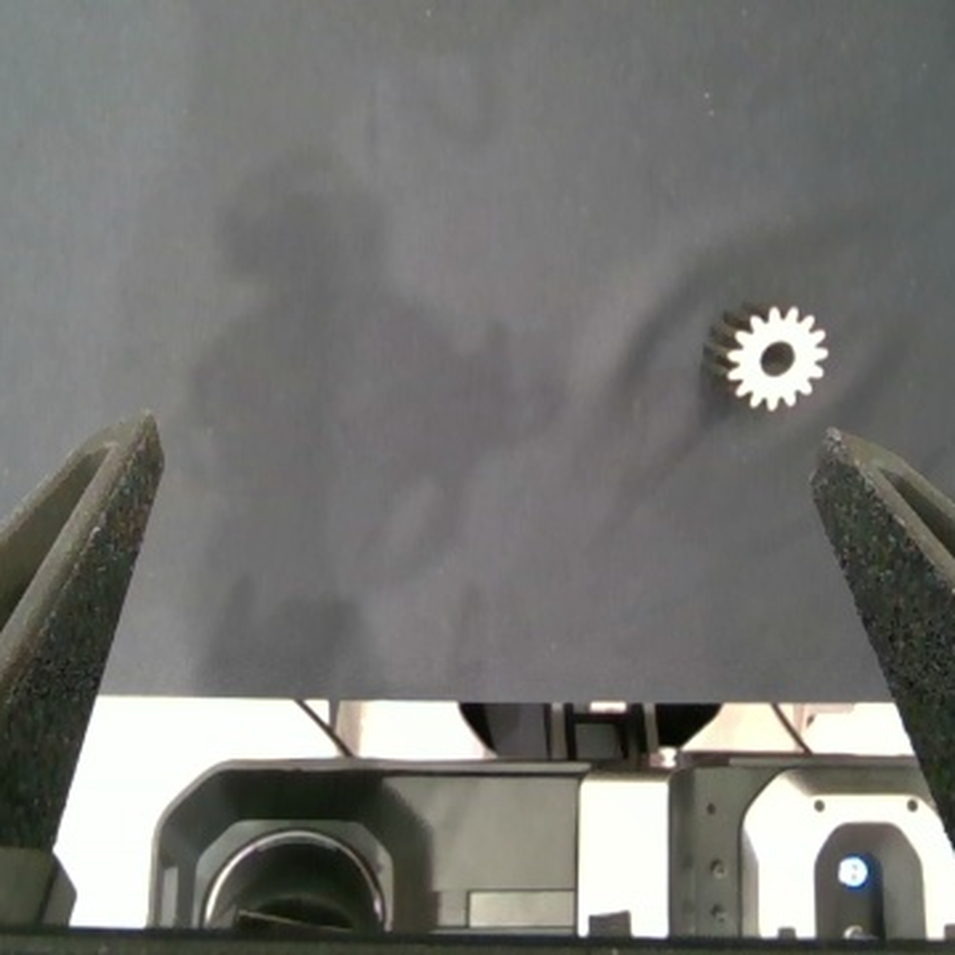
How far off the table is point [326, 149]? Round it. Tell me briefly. Its height is 0 centimeters.
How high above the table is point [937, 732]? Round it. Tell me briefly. Its height is 28 centimeters.
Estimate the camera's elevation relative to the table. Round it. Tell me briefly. The camera is at 35 centimeters.
